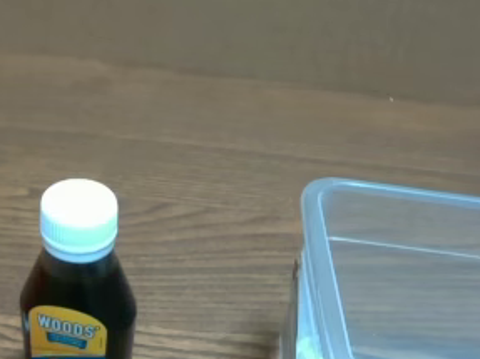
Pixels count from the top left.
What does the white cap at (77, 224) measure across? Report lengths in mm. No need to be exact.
28mm.
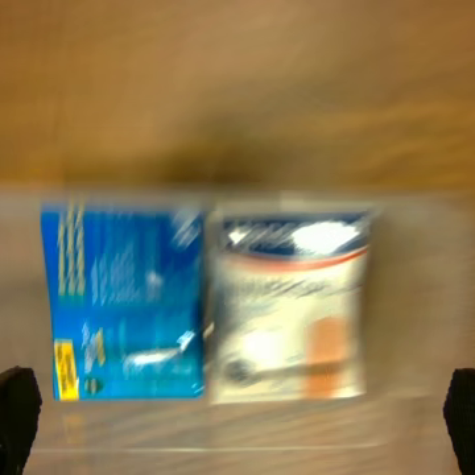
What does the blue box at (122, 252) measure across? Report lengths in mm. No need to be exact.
78mm.
